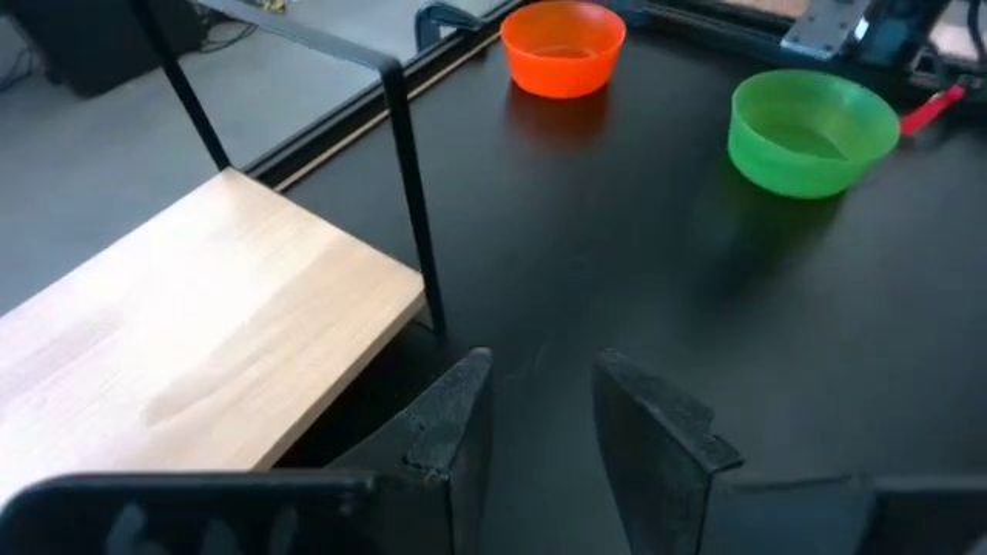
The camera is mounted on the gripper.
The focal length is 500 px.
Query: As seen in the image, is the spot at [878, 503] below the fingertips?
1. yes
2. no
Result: 1
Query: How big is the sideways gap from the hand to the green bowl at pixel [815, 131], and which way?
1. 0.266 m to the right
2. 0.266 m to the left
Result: 1
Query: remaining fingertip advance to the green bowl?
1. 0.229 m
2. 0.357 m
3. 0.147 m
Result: 2
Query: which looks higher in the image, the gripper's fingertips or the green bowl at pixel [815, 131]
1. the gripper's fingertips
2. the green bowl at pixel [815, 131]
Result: 2
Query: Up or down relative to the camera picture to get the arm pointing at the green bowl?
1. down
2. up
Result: 2
